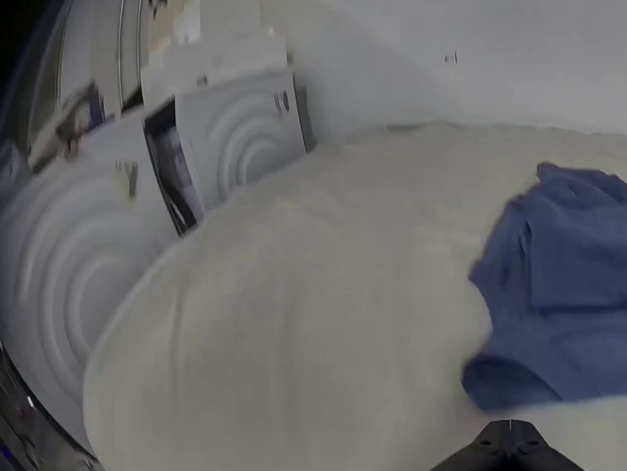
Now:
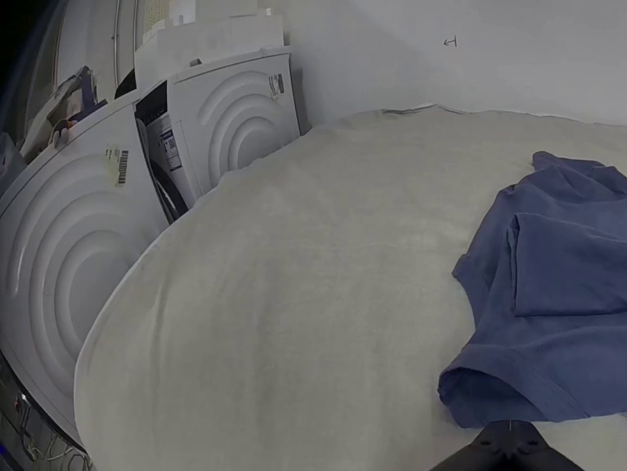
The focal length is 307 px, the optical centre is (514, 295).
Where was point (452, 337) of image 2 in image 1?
[471, 333]
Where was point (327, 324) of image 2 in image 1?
[350, 325]
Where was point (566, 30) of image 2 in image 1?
[563, 43]
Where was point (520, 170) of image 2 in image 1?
[526, 181]
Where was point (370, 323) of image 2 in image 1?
[391, 323]
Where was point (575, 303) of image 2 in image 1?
[582, 298]
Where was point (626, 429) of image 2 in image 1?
out of view
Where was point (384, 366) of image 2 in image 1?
[407, 361]
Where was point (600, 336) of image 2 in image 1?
[607, 327]
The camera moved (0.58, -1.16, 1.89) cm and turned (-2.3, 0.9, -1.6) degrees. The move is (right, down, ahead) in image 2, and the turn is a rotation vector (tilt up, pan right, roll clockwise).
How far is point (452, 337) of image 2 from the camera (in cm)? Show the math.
In image 1: (471, 333)
Lens distortion: small
Corrected for the turn = (471, 333) rotated by (2.3, -0.9, 1.6) degrees = (465, 319)
Disparity in y = 319 - 337 = -18 px
Pixels from centre = 319 - 295 = 24 px
Depth = (focal length · move down - pixels from centre · move ahead) / disparity = (307 · (-1.16) - 24 · 1.89) / (-18) = (-356.12 - 45.36) / (-18) = -401.48 / (-18) = 22.3 cm
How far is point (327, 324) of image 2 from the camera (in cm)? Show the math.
In image 1: (350, 325)
Lens distortion: too large to triangulate
Depth by eye ≈ 21.8 cm
